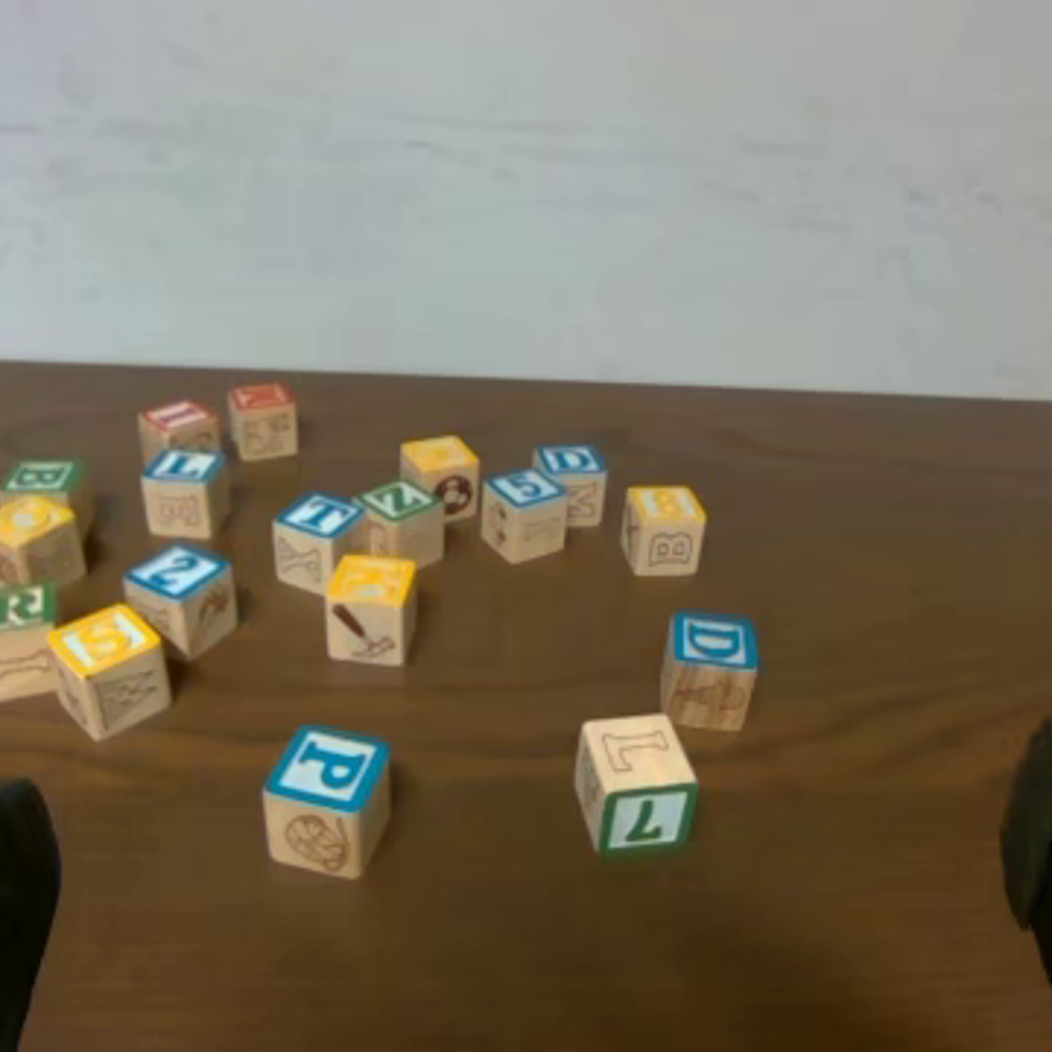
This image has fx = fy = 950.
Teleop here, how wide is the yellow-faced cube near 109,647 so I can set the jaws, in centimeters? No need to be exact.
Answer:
4 centimeters
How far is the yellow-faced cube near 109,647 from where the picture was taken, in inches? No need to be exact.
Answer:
13 inches
